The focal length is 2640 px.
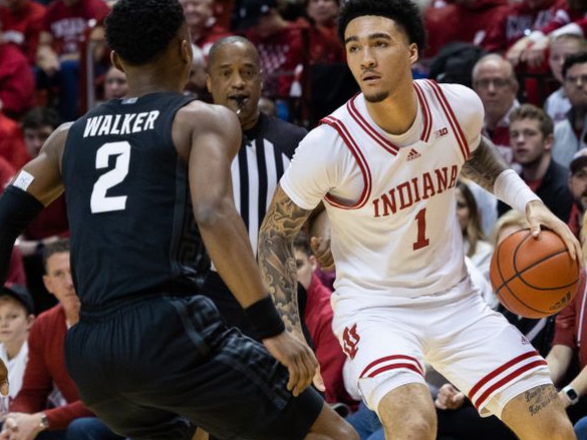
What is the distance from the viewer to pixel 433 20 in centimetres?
2256

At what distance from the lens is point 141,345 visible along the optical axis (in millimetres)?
8929

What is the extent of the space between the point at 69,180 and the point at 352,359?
5.41 feet

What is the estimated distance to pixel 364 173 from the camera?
10.5 metres

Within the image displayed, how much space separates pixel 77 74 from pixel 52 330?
9353 mm

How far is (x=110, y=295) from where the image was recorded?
9.10 metres

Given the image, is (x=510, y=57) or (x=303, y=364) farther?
(x=510, y=57)

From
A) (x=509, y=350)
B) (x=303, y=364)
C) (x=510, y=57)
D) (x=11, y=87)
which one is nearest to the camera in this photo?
(x=303, y=364)

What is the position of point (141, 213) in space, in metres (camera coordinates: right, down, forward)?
(-0.52, -0.02, 9.06)

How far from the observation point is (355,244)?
1091 centimetres

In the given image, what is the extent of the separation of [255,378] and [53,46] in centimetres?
1794

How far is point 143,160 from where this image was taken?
359 inches

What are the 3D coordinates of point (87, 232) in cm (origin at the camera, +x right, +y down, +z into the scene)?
(-72, 4, 922)

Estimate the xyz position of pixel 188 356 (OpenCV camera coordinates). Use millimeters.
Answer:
(-358, 464, 8969)

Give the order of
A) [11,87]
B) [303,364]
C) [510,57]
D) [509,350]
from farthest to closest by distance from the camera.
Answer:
[11,87] → [510,57] → [509,350] → [303,364]

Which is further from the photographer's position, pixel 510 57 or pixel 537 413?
pixel 510 57

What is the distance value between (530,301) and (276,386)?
1922mm

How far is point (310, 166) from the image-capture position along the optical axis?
10.5 metres

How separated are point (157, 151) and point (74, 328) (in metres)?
0.75

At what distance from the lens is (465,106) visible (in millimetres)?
10955

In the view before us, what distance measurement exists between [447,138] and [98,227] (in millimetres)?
2163

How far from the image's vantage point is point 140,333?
894 centimetres

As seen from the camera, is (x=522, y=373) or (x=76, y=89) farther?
(x=76, y=89)
